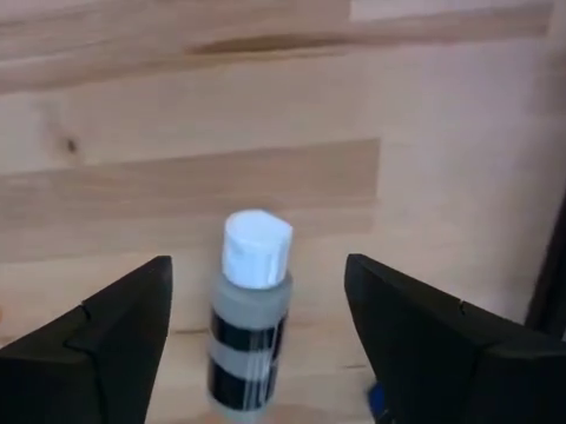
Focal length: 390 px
lateral and vertical fingertip move to the white-capped bottle seen at (248, 330) - 0 cm left, 5 cm down
TCP to the white-capped bottle seen at (248, 330) along tool axis - 3 cm
